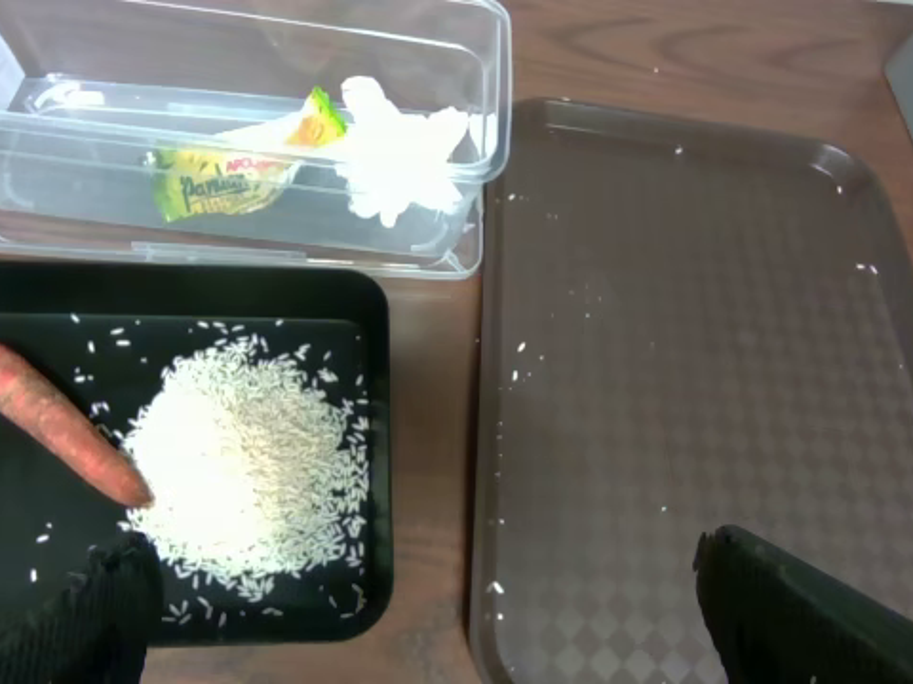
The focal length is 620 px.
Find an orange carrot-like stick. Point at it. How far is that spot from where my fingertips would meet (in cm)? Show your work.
Where the fingertips would meet: pixel (418, 561), depth ≈ 9.5 cm
Orange carrot-like stick: pixel (4, 379), depth ≈ 30.6 cm
Ahead = object depth - fingertip depth = 30.6 - 9.5 = 21.1 cm
Right of the fingertips ≈ -20.9 cm
Down from the fingertips ≈ -1.6 cm
Distance = sqrt(ahead^2 + right^2 + down^2) = sqrt(21.1^2 + (-20.9)^2 + (-1.6)^2) = 29.7 cm
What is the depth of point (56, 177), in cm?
33.8
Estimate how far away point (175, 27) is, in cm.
38.0
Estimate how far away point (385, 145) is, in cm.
36.6
